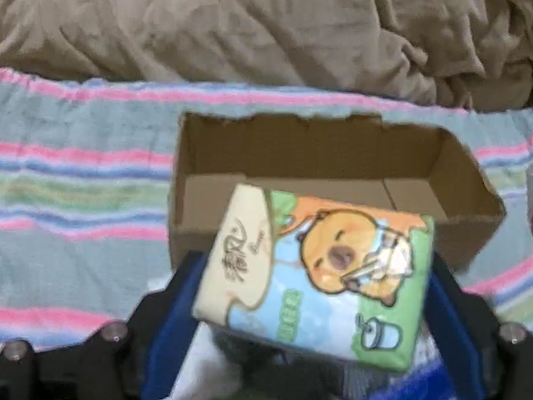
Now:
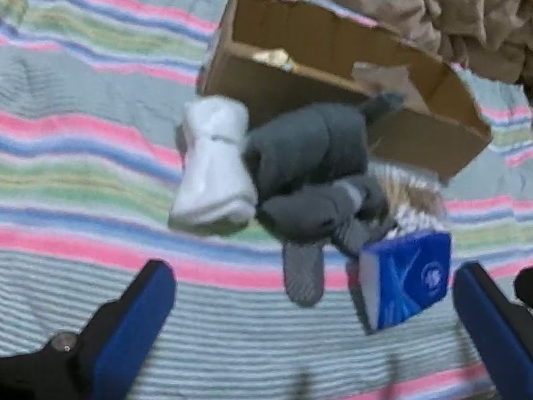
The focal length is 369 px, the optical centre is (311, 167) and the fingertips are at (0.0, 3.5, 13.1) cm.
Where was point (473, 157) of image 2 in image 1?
[488, 239]
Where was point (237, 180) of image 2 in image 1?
[219, 363]
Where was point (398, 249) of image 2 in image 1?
[400, 397]
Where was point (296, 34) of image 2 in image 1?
[263, 151]
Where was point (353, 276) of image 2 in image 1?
out of view
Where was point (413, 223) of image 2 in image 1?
[420, 353]
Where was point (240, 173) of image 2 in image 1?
[220, 355]
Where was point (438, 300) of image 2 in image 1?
out of view
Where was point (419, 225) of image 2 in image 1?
[425, 358]
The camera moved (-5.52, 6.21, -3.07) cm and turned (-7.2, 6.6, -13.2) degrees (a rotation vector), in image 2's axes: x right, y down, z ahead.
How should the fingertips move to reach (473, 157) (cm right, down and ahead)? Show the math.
Match in image 1: (488, 239)
Lens distortion: too large to triangulate
Estimated depth: about 33.6 cm
Right of the camera: about 15.9 cm
Down from the camera: about -1.0 cm
Offset = (right, down, depth) - fingertips = (15.9, -1.0, 33.6) - (0.0, 3.5, 13.1) = (15.9, -4.5, 20.5) cm
Between the fingers? no
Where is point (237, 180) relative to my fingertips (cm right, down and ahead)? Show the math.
Match in image 1: (219, 363)
Lens distortion: too large to triangulate
Estimated depth: about 21.1 cm
Right of the camera = (x - centre x) * depth / focal length = (237 - 311) * 21.1 / 369 = -4.2 cm
Down from the camera = (y - centre y) * depth / focal length = (180 - 167) * 21.1 / 369 = 0.7 cm
Offset = (right, down, depth) - fingertips = (-4.2, 0.7, 21.1) - (0.0, 3.5, 13.1) = (-4.2, -2.8, 8.0) cm
Between the fingers? no
